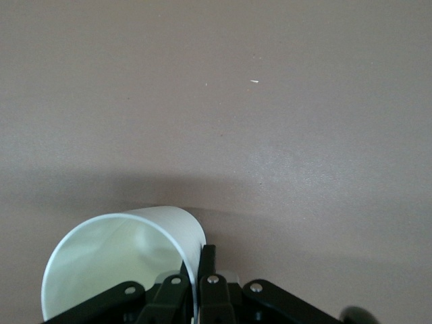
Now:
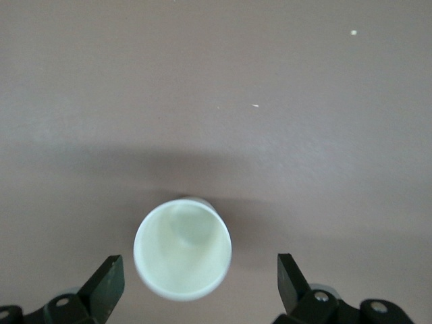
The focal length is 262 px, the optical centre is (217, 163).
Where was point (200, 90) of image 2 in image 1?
[182, 62]
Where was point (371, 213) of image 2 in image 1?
[413, 224]
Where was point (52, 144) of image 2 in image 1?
out of view
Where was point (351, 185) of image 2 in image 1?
[384, 185]
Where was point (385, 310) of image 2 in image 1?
on the gripper
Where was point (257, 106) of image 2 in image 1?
[257, 82]
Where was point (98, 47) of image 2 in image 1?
[52, 10]
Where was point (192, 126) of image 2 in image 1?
[172, 109]
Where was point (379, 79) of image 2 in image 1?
[412, 49]
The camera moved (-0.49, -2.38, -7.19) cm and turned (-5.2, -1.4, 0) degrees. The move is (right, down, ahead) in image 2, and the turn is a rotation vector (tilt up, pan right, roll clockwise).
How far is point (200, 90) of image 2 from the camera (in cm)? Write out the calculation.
Same point in image 1: (182, 62)
Lens distortion: small
Without the rotation = (182, 62) rotated by (5.2, 1.4, 0) degrees = (187, 34)
Parallax in y = 34 - 90 = -56 px
Pixels from centre = 34 - 163 = -129 px
Depth = (focal length · move down - pixels from centre · move ahead) / parallax = (262 · (-2.38) - (-129) · (-7.19)) / (-56) = (-623.56 - 927.51) / (-56) = -1551.07 / (-56) = 27.7 cm
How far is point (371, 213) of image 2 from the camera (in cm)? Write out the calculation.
Same point in image 1: (413, 224)
Lens distortion: small
Without the rotation = (413, 224) rotated by (5.2, 1.4, 0) degrees = (420, 200)
Parallax in x = 420 - 371 = 49 px
Pixels from centre = 420 - 217 = 203 px
Depth = (focal length · move right - pixels from centre · move ahead) / parallax = (262 · (-0.49) - 203 · (-7.19)) / 49 = (-128.38 - (-1459.57)) / 49 = 1331.19 / 49 = 27.2 cm
